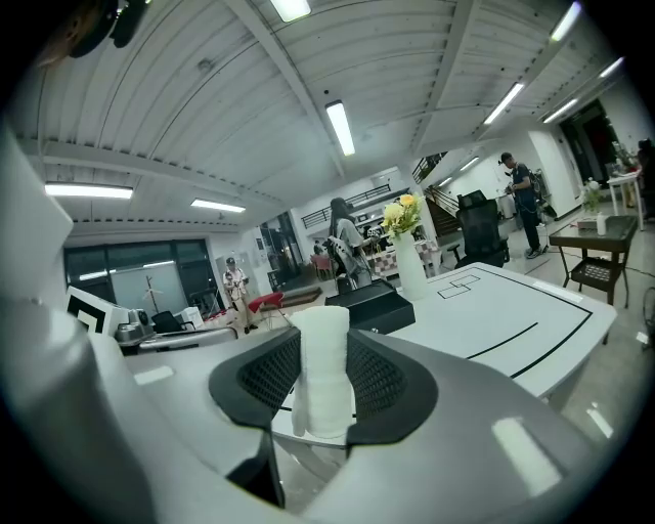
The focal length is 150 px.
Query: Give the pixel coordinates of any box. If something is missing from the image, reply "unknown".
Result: (x=374, y=302)
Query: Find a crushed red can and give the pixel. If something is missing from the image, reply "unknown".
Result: unknown
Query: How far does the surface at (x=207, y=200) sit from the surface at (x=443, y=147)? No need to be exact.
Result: around 18 feet
